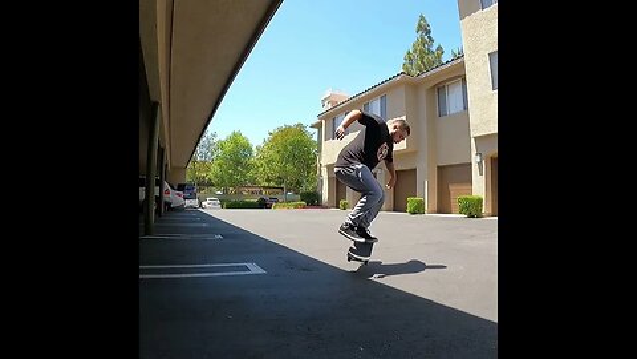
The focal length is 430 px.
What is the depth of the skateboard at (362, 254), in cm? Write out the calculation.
Opposite edges: (347, 252), (372, 252)
Real size ≈ 26.3 cm
Apparent size = 372 - 347 = 25 px
Distance = focal length × real size / apparent size = 430 × 26.3 / 25 = 452.4 cm
